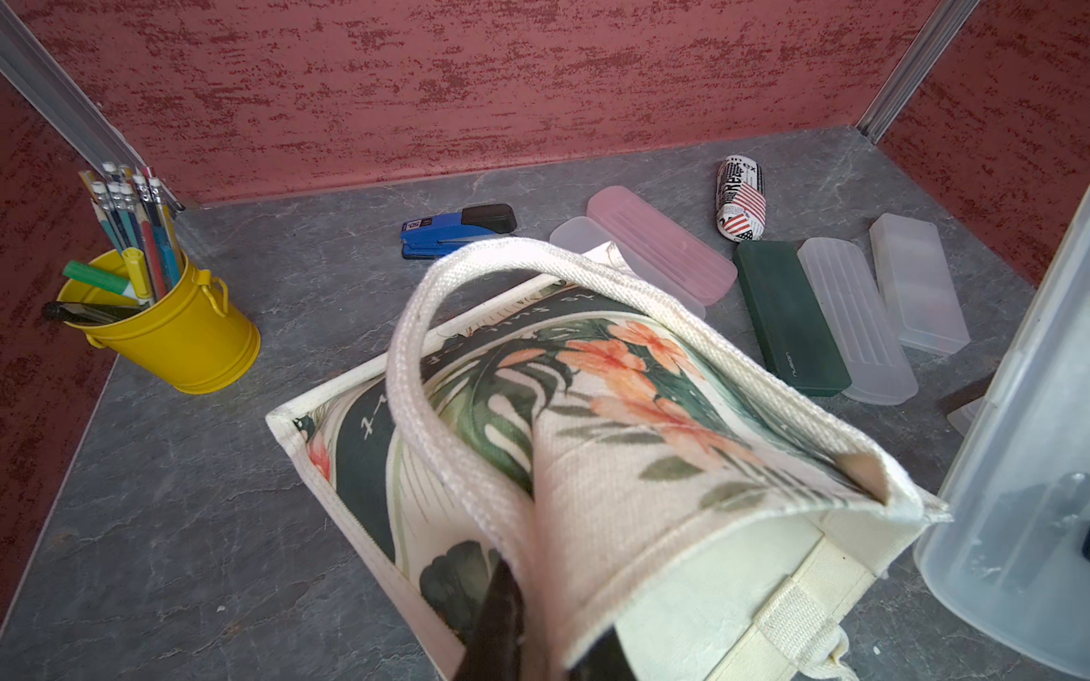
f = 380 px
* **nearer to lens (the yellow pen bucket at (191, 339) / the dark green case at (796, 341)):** yellow pen bucket
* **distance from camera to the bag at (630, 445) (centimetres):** 8
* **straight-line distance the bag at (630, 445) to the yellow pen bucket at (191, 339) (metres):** 0.44
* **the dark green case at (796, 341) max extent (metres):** 0.20
